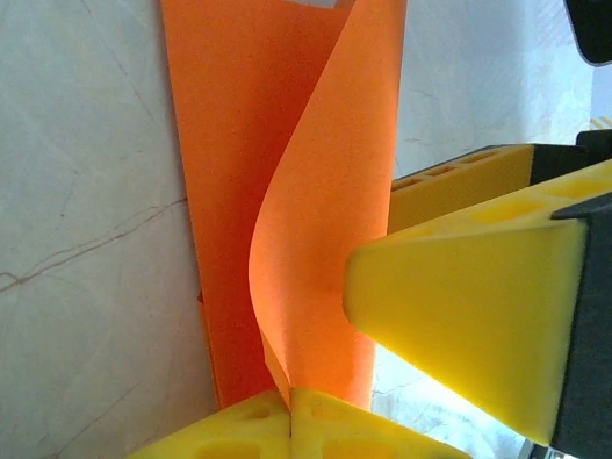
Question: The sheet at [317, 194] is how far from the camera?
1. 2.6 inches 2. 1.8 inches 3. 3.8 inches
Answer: 3

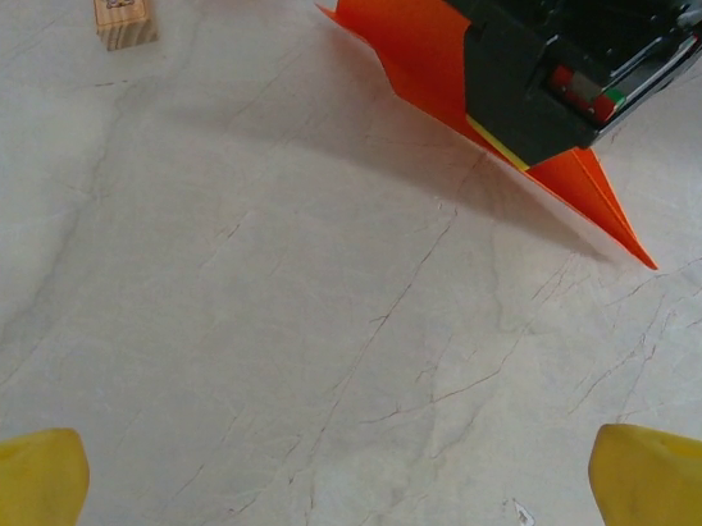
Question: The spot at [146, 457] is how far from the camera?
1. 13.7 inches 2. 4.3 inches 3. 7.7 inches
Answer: 3

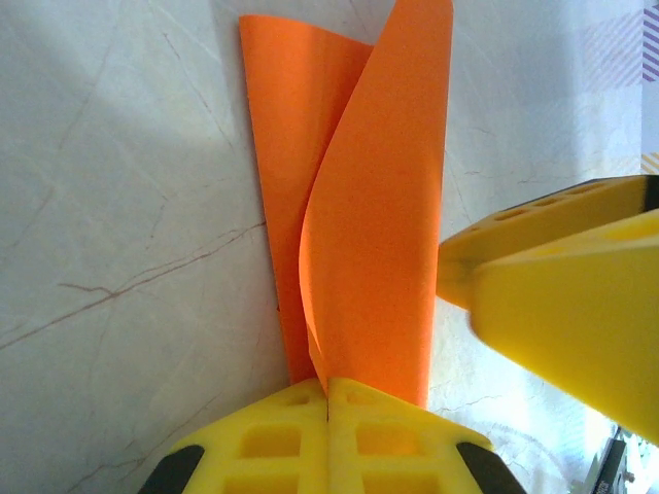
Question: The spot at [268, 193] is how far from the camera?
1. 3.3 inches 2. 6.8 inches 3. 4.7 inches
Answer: 1

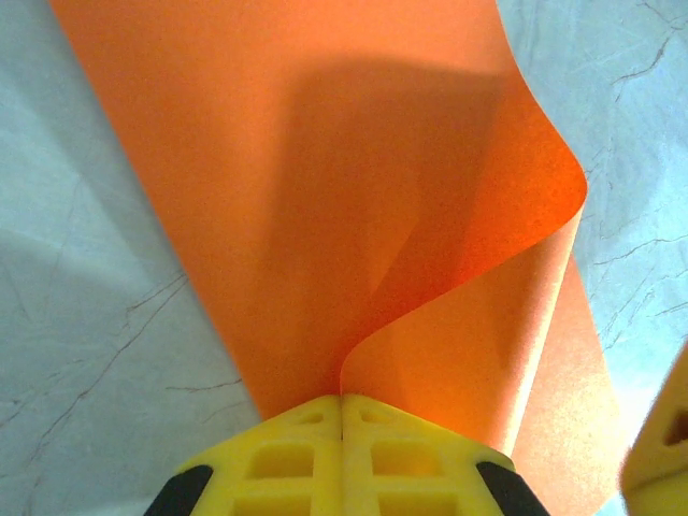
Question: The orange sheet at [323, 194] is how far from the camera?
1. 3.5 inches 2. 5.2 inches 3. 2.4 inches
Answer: 1

